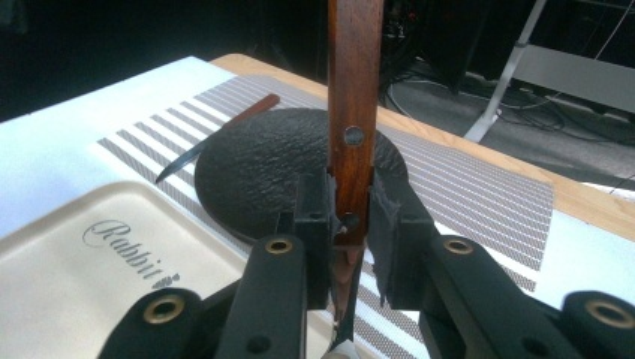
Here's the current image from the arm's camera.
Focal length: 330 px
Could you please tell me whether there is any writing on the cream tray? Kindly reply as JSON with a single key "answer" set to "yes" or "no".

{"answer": "yes"}

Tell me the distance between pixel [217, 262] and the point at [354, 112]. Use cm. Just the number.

21.7

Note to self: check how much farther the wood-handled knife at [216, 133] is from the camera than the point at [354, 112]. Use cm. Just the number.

27.4

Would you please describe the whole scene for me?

A black gripper is holding a utensil upright by its brown handle above a table. On the table are a round black plate on a striped placemat, a knife resting beside the plate, and a cream tray at the lower left. Behind the table there are cables on a grey floor and a pale metal frame.

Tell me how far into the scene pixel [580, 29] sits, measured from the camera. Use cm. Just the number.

139.9

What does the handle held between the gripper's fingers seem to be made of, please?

Wood, with metal rivets.

